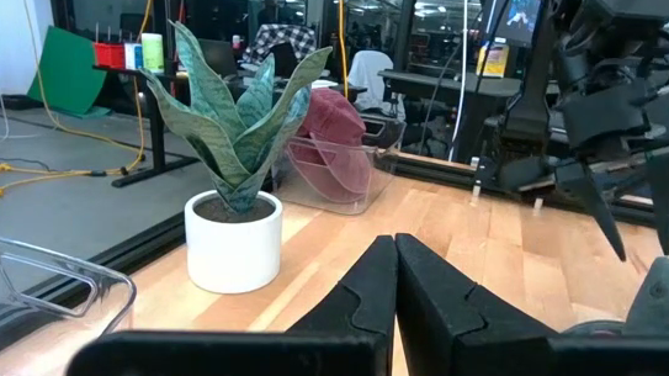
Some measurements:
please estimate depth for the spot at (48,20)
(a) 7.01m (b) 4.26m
b
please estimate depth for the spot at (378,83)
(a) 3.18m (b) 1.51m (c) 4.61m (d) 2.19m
d
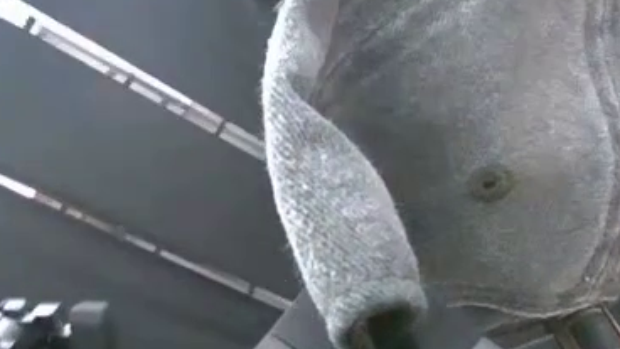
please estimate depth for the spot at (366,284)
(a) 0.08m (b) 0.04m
a
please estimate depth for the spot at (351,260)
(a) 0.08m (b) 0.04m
a
